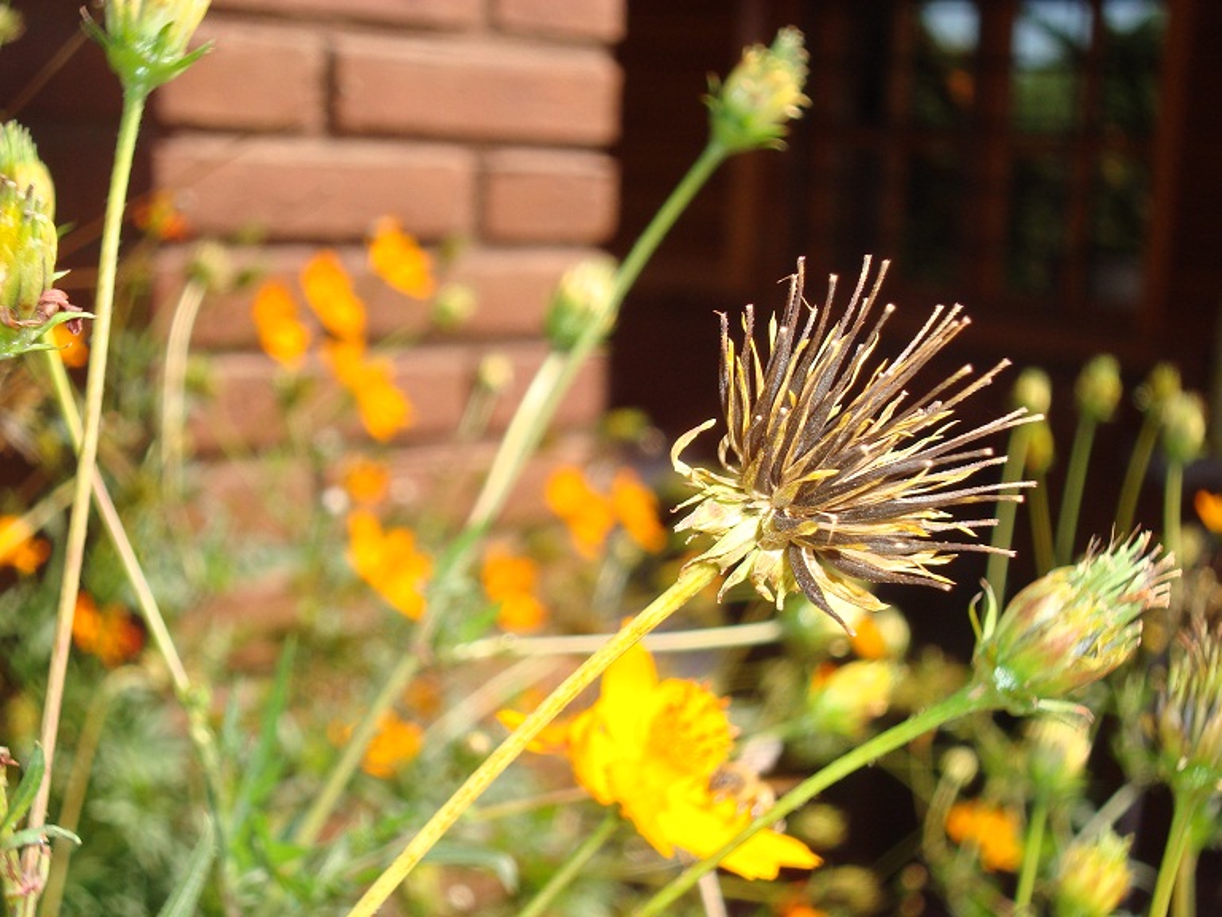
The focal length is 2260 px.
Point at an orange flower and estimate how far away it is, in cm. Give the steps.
Pixel: (669, 766)
Opposite edges: (602, 680), (774, 877)
Size in the image = √((774 − 602)² + (877 − 680)²) = 262 px
Actual size ≈ 3.2 cm
Distance from the camera = focal length × actual size ÷ size in the image = 2260 × 3.2 ÷ 262 = 27.6 cm
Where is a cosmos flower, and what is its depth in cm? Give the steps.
Pixel: (840, 456)
Opposite edges: (770, 599), (939, 306)
Size in the image = √((939 − 770)² + (599 − 306)²) = 338 px
Actual size ≈ 3.4 cm
Distance from the camera = focal length × actual size ÷ size in the image = 2260 × 3.4 ÷ 338 = 22.7 cm
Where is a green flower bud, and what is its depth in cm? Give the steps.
Pixel: (1071, 624)
Opposite edges: (982, 685), (1170, 556)
Size in the image = √((1170 − 982)² + (685 − 556)²) = 228 px
Actual size ≈ 2.5 cm
Distance from the camera = focal length × actual size ÷ size in the image = 2260 × 2.5 ÷ 228 = 24.8 cm
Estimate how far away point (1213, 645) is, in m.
0.268
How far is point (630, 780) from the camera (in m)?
0.274
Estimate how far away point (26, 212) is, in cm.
22.4
